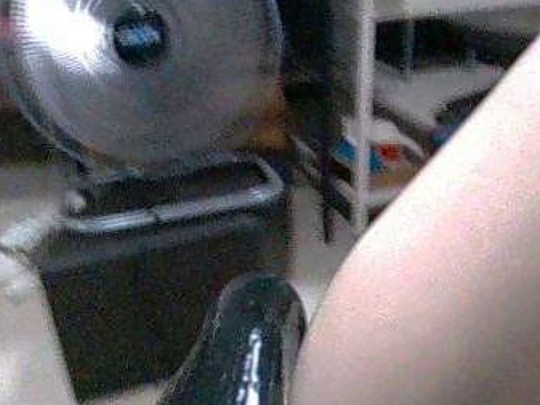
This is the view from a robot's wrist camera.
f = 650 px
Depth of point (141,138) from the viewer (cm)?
That's 103.1 cm.

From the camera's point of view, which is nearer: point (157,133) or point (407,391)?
Point (407,391) sits closer.

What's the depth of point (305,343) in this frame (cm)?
I'd estimate 6.5 cm.

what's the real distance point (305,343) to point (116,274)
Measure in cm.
Estimated: 97.6 cm.

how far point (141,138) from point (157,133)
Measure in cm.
2.6 cm

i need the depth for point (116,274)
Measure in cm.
Estimated at 100.6 cm.

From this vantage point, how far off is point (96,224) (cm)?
Depth: 102.9 cm.

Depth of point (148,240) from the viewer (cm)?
Looks like 102.0 cm.

